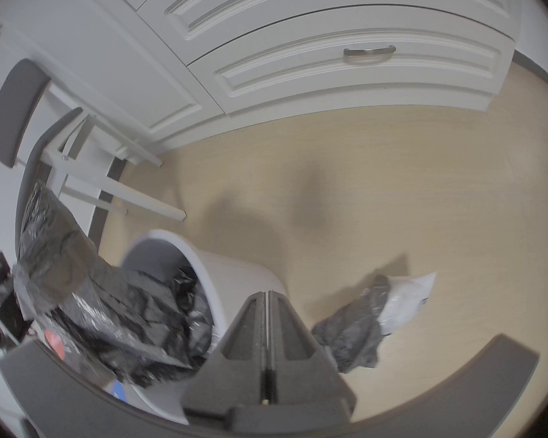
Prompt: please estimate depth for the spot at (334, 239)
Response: 32 centimetres.

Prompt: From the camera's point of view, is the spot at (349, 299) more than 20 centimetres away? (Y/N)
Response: Y.

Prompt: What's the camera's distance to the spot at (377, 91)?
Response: 31 centimetres.

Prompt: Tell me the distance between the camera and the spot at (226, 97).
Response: 38 centimetres.

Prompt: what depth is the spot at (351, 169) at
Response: 35 centimetres.

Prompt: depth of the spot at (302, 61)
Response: 27 centimetres.

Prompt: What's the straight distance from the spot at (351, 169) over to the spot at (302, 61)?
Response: 26 centimetres.

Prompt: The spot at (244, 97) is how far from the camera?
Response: 38 centimetres.

